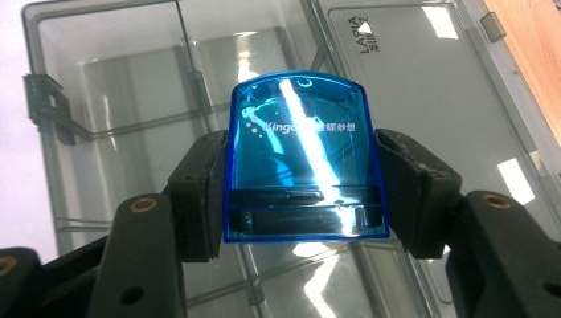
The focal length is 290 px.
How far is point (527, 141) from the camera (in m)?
0.19
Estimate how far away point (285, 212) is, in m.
0.09
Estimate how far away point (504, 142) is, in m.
0.19
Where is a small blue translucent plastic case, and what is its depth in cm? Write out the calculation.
Pixel: (304, 188)
Opposite edges: (301, 71), (306, 238)
Size in the image = sqrt((306 - 301)^2 + (238 - 71)^2) = 167 px
Real size: about 5.5 cm
Depth = focal length * real size / size in the image = 290 * 5.5 / 167 = 9.6 cm
